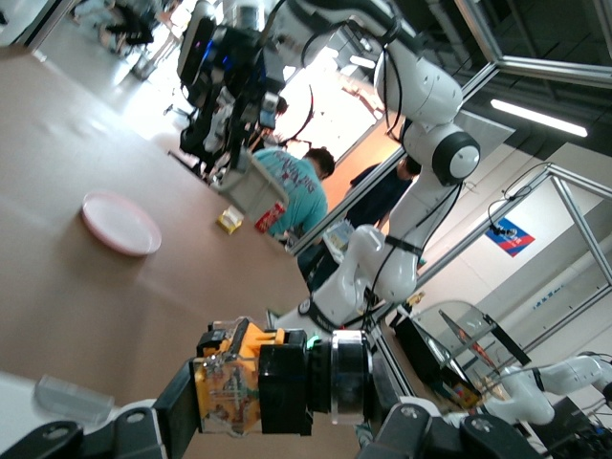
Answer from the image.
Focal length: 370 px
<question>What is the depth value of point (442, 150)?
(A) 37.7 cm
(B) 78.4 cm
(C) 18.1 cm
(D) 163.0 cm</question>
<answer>B</answer>
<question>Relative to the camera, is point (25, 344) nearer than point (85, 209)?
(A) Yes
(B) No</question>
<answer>A</answer>
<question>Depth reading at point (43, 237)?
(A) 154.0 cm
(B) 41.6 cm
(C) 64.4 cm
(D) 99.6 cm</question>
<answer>C</answer>
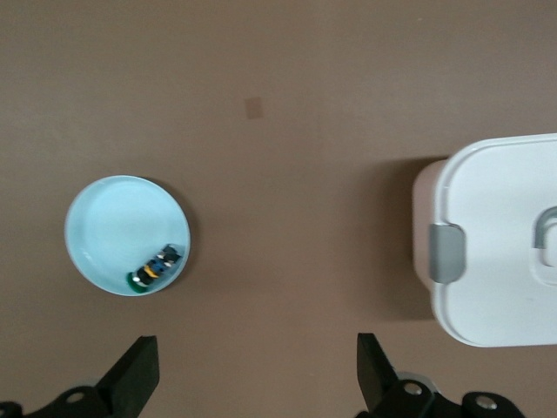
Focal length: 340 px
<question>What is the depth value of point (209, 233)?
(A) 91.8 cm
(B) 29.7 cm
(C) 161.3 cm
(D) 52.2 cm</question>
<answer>D</answer>
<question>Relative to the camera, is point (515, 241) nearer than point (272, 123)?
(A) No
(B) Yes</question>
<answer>B</answer>
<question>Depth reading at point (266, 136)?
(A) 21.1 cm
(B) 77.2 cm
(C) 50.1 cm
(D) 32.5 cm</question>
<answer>C</answer>
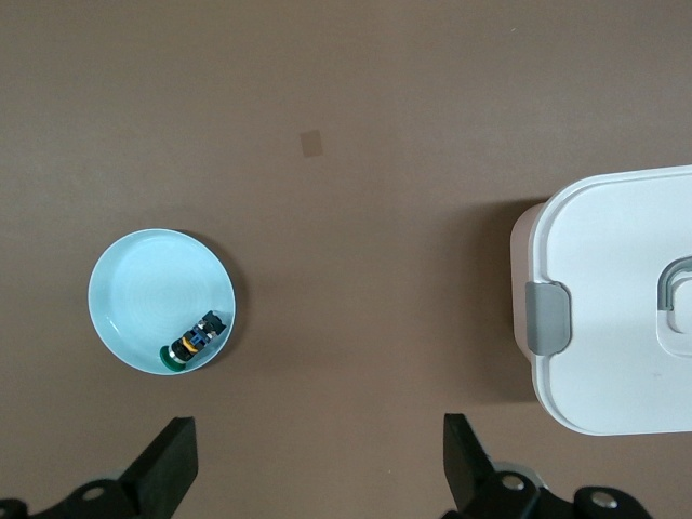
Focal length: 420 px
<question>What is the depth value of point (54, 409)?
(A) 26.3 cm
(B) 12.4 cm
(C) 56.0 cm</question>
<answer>C</answer>
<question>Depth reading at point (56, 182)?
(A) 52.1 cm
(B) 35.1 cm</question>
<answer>A</answer>
